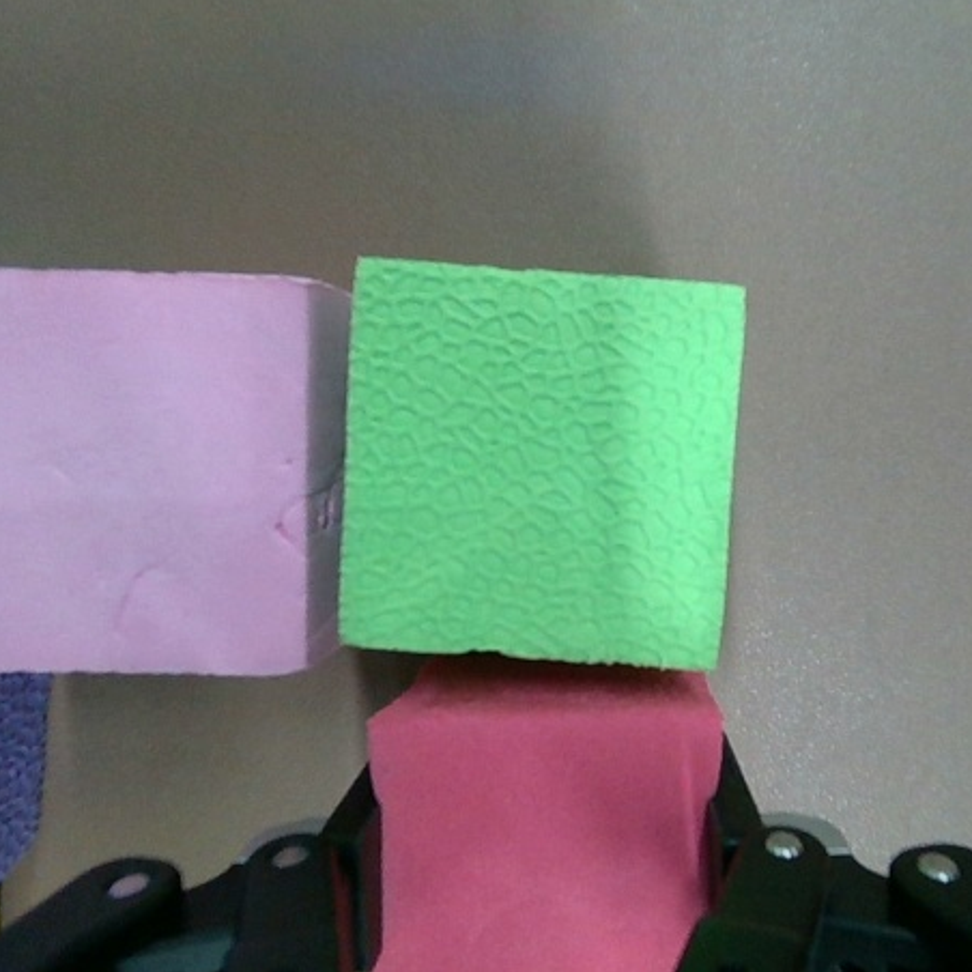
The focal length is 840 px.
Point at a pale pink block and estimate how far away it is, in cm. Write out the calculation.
Position in the image: (125, 472)
Edge pixels: (127, 672), (133, 274)
Size in the image = √((133 - 127)² + (672 - 274)²) = 398 px
Physical size ≈ 6.2 cm
Depth = focal length × physical size / size in the image = 840 × 6.2 / 398 = 13.1 cm
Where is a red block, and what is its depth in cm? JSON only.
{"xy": [536, 824], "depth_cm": 13.3}
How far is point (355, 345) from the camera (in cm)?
12.8
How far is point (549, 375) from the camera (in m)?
0.130
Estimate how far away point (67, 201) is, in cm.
18.5
